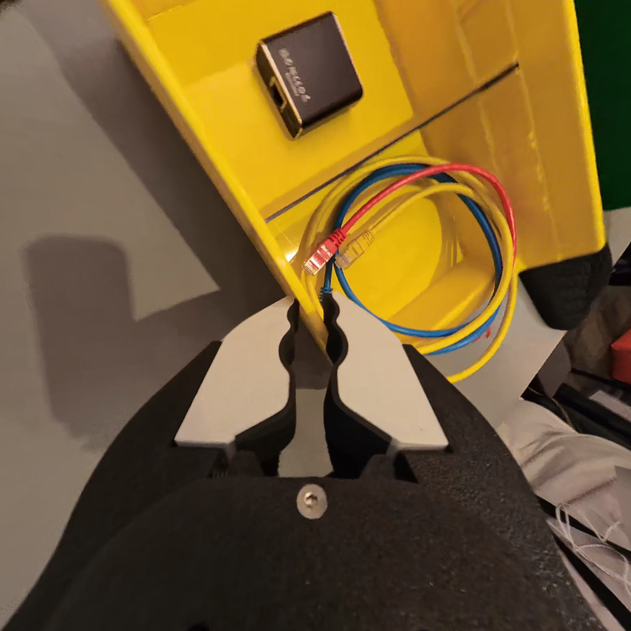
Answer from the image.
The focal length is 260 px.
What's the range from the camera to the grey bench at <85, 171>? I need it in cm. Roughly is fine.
I'd estimate 16 centimeters.
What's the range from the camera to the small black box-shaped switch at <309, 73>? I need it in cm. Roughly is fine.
I'd estimate 17 centimeters.
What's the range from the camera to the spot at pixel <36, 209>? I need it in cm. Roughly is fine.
I'd estimate 15 centimeters.
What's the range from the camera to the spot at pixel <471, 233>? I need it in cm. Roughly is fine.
I'd estimate 25 centimeters.
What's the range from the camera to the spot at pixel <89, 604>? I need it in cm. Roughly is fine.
I'd estimate 4 centimeters.
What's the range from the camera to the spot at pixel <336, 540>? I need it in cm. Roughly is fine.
I'd estimate 4 centimeters.
